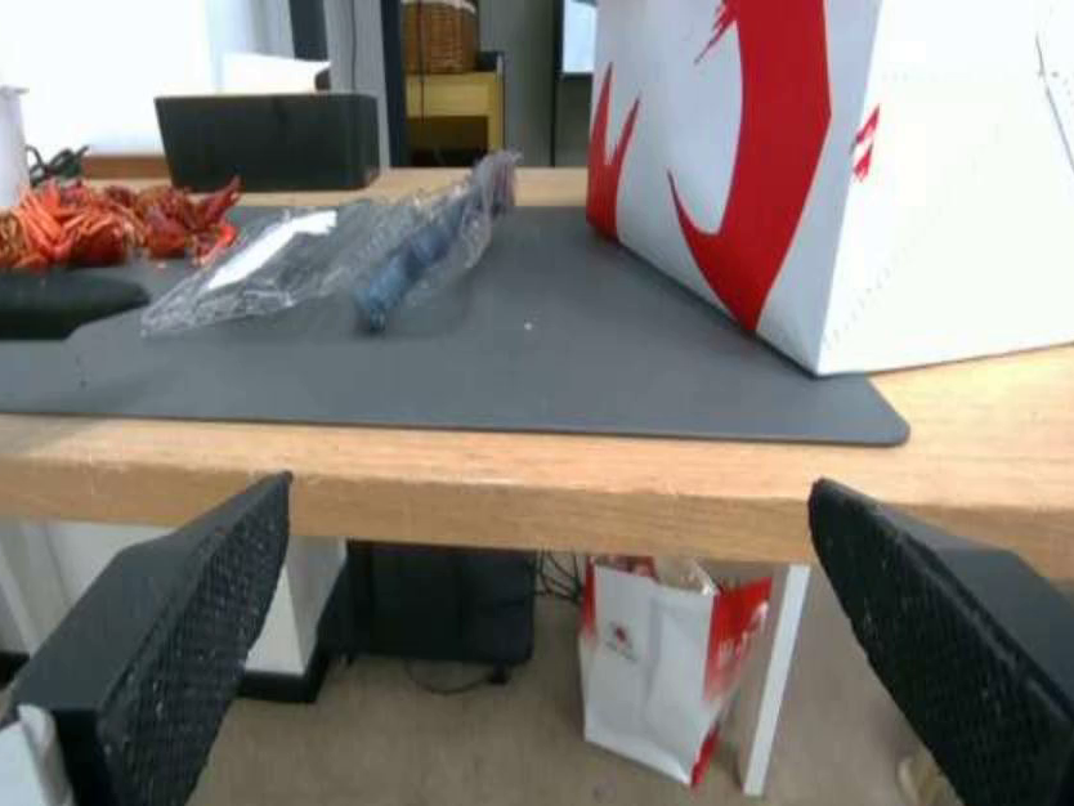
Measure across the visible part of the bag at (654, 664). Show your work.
Real size ≈ 26.6 cm
Endpoints: (579, 647), (736, 684)
Apparent size = √((736 - 579)² + (684 - 647)²) = 161 px
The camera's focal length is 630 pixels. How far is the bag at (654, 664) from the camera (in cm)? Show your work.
Distance from the camera = focal length · real size / apparent size = 630 · 26.6 / 161 = 104.1 cm
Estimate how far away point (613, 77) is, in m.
0.434
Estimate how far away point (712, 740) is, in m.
1.099
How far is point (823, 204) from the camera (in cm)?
27.0
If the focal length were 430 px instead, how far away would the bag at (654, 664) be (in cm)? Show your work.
Distance from the camera = focal length · real size / apparent size = 430 · 26.6 / 161 = 71.0 cm
